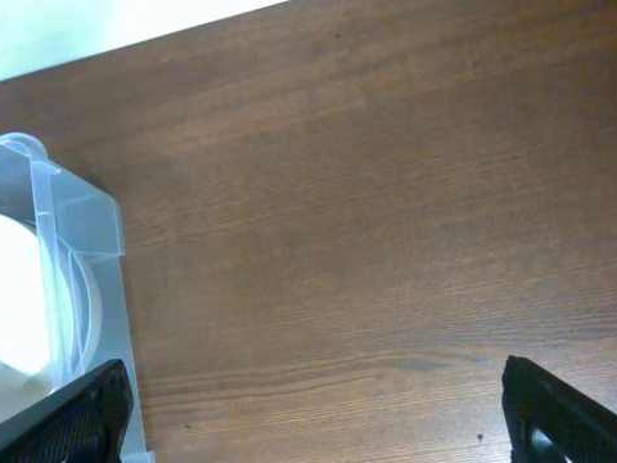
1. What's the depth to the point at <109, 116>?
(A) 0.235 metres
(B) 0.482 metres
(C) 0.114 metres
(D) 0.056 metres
(B)
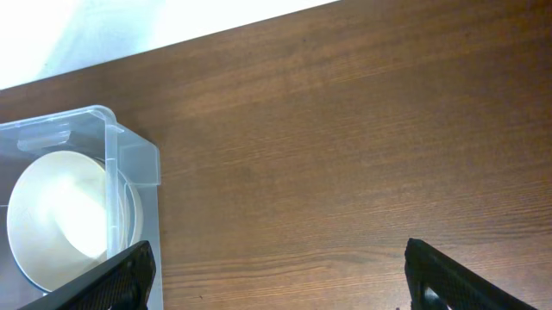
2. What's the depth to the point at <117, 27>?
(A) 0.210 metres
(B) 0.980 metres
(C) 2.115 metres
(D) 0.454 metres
(D)
